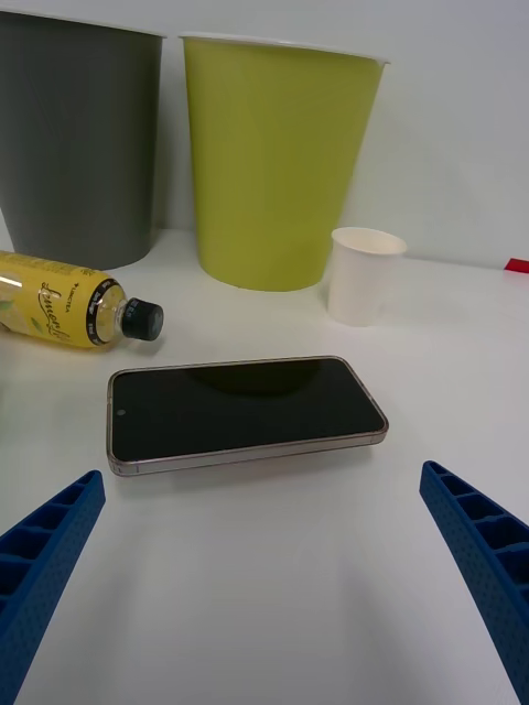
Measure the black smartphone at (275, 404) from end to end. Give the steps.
Actual span ~ 16.2 cm
Edges: (107, 425), (368, 393)
Span in the image = sqrt((368 - 107)**2 + (425 - 393)**2) = 263 px
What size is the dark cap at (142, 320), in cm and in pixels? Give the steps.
Actual span ~ 3.3 cm
Edges: (122, 316), (162, 324)
Span in the image = sqrt((162 - 122)**2 + (324 - 316)**2) = 41 px
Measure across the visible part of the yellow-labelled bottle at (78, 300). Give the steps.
Actual span ~ 6.0 cm
Edges: (69, 343), (85, 268)
Span in the image = sqrt((85 - 69)**2 + (343 - 268)**2) = 77 px
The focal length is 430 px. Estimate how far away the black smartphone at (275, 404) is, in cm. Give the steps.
Distance from the camera = focal length * actual span / span in the image = 430 * 16.2 / 263 = 26.5 cm
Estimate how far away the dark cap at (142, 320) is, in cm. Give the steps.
Distance from the camera = focal length * actual span / span in the image = 430 * 3.3 / 41 = 34.6 cm
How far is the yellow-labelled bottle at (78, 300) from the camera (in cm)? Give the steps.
Distance from the camera = focal length * actual span / span in the image = 430 * 6.0 / 77 = 33.5 cm
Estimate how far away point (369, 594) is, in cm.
21.3
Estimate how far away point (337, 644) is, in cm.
19.2
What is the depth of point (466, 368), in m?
0.399
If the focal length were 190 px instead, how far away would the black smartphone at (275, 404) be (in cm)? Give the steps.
Distance from the camera = focal length * actual span / span in the image = 190 * 16.2 / 263 = 11.7 cm
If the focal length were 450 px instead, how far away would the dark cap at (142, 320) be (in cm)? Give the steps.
Distance from the camera = focal length * actual span / span in the image = 450 * 3.3 / 41 = 36.2 cm
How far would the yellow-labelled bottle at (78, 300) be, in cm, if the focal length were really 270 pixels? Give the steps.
Distance from the camera = focal length * actual span / span in the image = 270 * 6.0 / 77 = 21.0 cm
